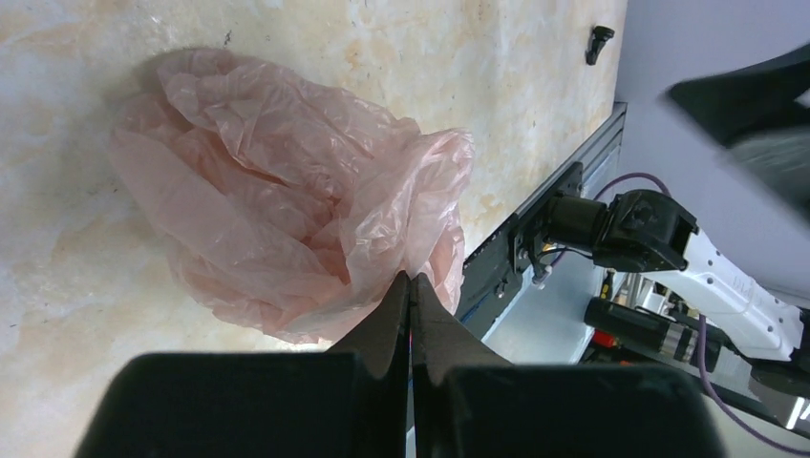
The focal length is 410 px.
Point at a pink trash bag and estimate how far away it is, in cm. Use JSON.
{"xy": [287, 210], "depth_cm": 15.3}
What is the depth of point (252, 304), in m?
0.15
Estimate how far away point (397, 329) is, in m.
0.09
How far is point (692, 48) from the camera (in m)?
0.59
